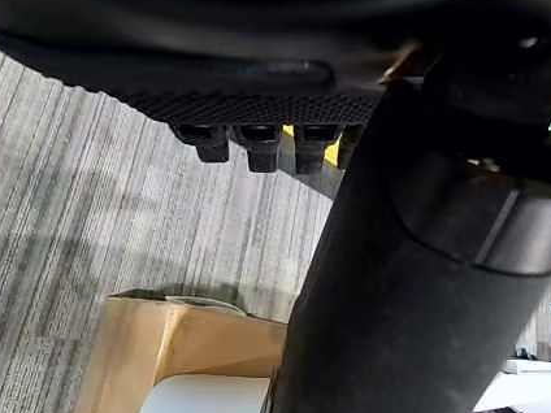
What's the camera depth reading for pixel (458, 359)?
Approx. 67 millimetres.
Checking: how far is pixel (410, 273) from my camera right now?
Approx. 62 millimetres.
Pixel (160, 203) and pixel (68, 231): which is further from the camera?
Pixel (160, 203).
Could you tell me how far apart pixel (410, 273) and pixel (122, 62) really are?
Approx. 56 millimetres.
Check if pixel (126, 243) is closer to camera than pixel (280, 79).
No.
